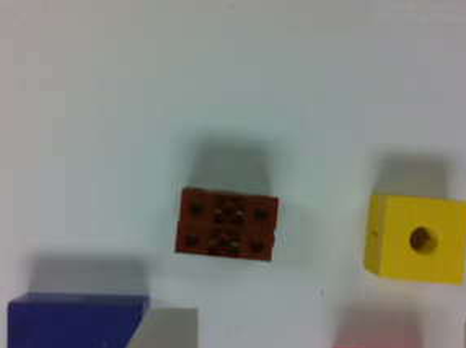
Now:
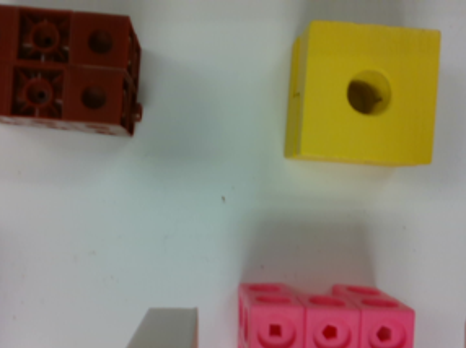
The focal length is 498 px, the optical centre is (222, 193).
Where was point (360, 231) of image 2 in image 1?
[413, 316]
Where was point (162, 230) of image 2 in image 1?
[282, 312]
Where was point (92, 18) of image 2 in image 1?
[257, 200]
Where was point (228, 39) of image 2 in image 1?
[329, 191]
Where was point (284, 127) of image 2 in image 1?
[364, 247]
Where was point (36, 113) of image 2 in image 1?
[221, 252]
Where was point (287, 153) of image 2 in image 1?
[366, 266]
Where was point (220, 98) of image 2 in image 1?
[322, 228]
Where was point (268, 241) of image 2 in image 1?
[351, 321]
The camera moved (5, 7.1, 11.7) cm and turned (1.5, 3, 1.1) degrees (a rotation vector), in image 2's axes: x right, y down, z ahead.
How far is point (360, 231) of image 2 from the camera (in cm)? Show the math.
Match in image 1: (413, 316)
Lens distortion: small
With the camera's turn undone = (413, 316) rotated by (-1.5, -3, -1.1) degrees = (387, 324)
Disparity in y = 324 - 231 = 93 px
Pixels from centre = 324 - 193 = 131 px
Depth = (focal length × move down - pixels from centre × move ahead) / disparity = (498 × 7.1 - 131 × 11.7) / 93 = (3535.8 - 1532.7) / 93 = 2003.1 / 93 = 21.5 cm
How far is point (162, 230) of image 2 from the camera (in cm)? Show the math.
Match in image 1: (282, 312)
Lens distortion: small
With the camera's turn undone = (282, 312) rotated by (-1.5, -3, -1.1) degrees = (258, 324)
Disparity in x = 258 - 162 = 96 px
Pixels from centre = 258 - 222 = 36 px
Depth = (focal length × move right - pixels from centre × move ahead) / disparity = (498 × 5 - 36 × 11.7) / 96 = (2490 - 421.2) / 96 = 2068.8 / 96 = 21.6 cm
